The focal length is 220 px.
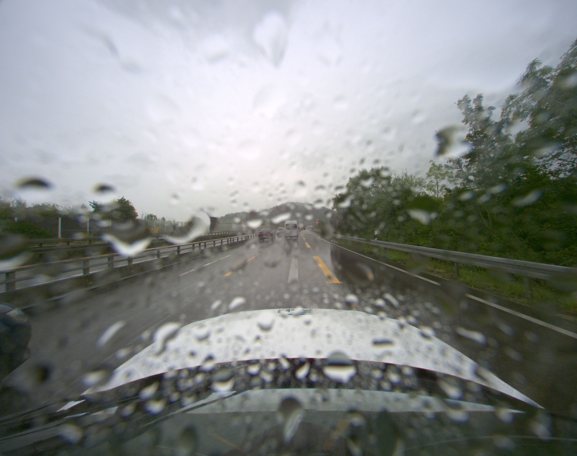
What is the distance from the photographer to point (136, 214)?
171 ft

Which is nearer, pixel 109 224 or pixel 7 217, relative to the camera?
pixel 7 217

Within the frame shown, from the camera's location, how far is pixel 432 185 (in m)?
14.5

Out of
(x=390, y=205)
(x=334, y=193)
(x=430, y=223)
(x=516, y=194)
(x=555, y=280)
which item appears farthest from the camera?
(x=334, y=193)

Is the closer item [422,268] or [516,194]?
[422,268]

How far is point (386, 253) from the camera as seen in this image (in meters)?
11.6

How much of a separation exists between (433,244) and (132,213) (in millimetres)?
58497

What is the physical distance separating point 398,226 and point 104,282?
17.7 m

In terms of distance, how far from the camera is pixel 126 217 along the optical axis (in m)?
48.3

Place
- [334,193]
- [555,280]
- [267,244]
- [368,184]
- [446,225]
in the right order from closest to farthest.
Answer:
1. [555,280]
2. [446,225]
3. [267,244]
4. [368,184]
5. [334,193]

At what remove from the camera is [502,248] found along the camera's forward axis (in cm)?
876

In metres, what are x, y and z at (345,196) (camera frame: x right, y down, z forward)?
(8.21, -4.55, 33.54)

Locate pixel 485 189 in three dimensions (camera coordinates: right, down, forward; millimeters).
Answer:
(8886, -1702, 9959)

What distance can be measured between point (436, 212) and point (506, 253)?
689 centimetres

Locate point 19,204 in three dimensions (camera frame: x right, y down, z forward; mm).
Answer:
(-42801, -3397, 33881)

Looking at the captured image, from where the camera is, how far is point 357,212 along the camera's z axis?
2993 centimetres

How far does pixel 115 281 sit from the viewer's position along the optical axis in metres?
6.39

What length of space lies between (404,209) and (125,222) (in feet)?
167

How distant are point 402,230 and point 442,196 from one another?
3552 millimetres

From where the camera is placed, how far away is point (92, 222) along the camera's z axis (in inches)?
1492

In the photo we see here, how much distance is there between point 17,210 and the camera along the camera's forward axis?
3705cm

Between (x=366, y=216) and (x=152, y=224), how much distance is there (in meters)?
49.2

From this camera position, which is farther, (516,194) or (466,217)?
(466,217)
